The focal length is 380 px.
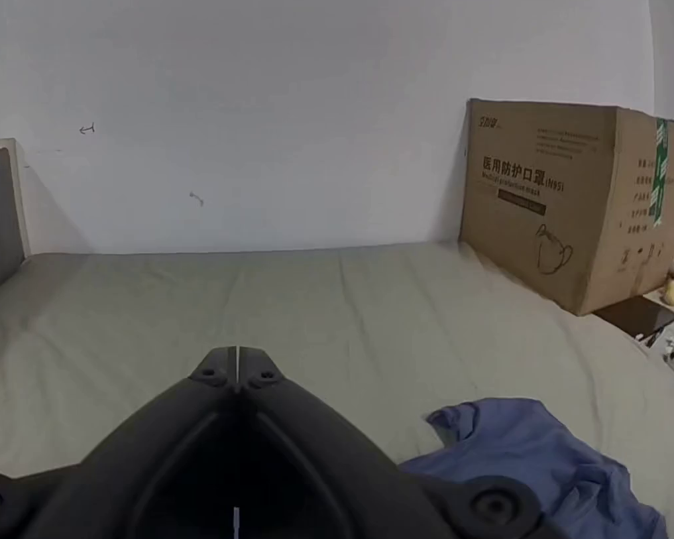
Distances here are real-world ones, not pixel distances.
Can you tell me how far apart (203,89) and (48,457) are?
3.198 ft

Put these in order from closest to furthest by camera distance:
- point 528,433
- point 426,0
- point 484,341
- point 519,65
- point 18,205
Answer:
point 528,433 < point 484,341 < point 18,205 < point 426,0 < point 519,65

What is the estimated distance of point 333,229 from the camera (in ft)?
4.03

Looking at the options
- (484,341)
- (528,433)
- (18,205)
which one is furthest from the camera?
(18,205)

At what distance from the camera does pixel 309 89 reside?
1.03 metres

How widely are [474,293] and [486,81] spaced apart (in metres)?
0.76

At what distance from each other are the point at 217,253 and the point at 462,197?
0.88m

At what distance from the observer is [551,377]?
649 mm

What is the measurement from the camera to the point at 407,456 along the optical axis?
1.629 ft

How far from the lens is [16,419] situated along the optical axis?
404 mm

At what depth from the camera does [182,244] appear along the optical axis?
3.635 ft

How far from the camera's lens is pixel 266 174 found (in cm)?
109.5

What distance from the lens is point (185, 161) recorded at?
3.309 feet

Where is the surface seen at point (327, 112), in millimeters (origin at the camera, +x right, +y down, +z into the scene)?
(-17, -468, 1071)

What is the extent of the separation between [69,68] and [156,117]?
1.061 ft

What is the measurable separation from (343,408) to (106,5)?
117.5cm

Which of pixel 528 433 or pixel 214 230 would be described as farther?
pixel 214 230

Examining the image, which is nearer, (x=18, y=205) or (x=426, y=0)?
(x=18, y=205)

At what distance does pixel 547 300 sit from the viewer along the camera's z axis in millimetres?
937

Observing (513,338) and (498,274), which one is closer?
(513,338)

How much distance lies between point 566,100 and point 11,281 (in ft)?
6.81

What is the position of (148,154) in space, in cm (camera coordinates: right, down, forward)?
(-54.8, -33.0, 96.6)

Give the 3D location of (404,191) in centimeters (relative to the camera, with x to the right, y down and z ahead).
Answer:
(23.3, -25.3, 125.2)
